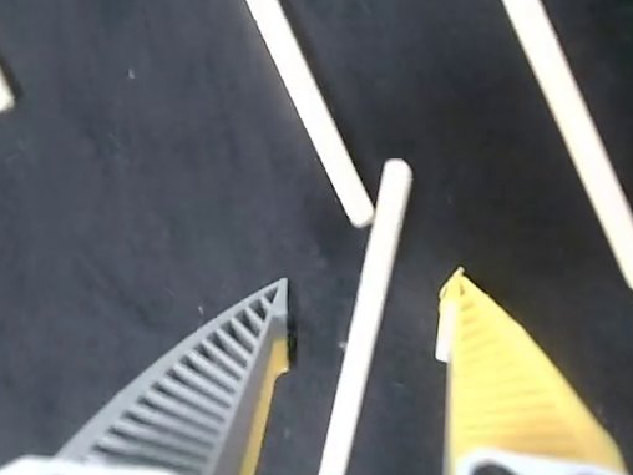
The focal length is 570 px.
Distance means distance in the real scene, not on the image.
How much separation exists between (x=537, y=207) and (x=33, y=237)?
0.13 metres

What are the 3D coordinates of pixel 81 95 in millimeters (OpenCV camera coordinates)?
(-57, -35, 138)

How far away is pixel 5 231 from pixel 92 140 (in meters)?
0.04

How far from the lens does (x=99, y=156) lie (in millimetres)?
141

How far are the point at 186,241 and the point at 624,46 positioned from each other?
0.11 meters

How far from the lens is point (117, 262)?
0.15m

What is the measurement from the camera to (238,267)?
142mm

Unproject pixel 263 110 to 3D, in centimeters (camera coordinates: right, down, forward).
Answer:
(-1.2, -2.9, 12.9)

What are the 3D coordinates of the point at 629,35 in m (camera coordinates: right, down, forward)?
(0.061, -0.039, 0.109)

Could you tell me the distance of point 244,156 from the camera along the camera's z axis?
0.436 ft

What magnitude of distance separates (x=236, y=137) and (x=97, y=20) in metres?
0.04

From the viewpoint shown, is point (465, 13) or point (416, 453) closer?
point (465, 13)

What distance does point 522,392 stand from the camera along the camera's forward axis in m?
0.09

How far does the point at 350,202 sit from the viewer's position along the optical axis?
130 millimetres

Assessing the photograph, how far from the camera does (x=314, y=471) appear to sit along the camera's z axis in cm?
15.6

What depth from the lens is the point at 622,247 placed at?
121 mm

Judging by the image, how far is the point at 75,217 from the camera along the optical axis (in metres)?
0.15

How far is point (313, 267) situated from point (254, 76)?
4.7 cm

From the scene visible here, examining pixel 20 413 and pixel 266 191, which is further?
pixel 20 413

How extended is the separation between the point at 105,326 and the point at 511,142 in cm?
11.4
